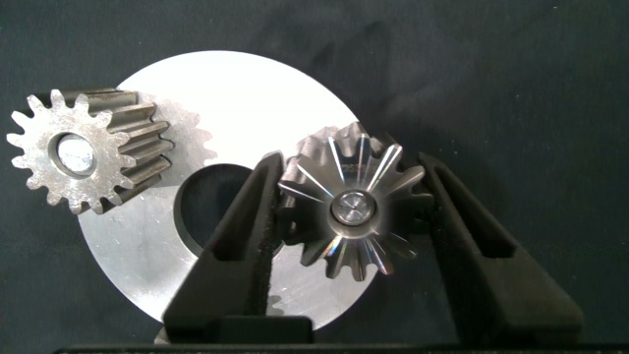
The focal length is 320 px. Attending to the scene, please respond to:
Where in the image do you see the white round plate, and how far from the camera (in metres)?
[246, 98], 0.119 metres

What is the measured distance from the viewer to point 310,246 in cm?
10.2

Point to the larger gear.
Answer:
(355, 212)

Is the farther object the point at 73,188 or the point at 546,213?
the point at 546,213

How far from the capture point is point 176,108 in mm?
122

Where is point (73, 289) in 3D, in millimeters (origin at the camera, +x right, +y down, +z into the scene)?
(-126, 58, 163)

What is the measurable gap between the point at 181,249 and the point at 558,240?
17.1 centimetres

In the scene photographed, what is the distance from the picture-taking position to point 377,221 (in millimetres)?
99

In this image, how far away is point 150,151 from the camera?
115 millimetres

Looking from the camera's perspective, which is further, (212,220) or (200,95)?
(212,220)

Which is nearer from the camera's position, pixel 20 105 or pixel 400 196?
pixel 400 196

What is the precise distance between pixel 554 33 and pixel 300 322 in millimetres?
137

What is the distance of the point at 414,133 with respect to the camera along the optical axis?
13.2 centimetres

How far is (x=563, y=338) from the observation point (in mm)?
62

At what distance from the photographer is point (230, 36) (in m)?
0.123

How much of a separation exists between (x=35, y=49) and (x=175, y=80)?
0.203ft

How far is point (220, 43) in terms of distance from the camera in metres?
0.124

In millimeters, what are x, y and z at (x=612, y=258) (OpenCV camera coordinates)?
(136, 37, 146)
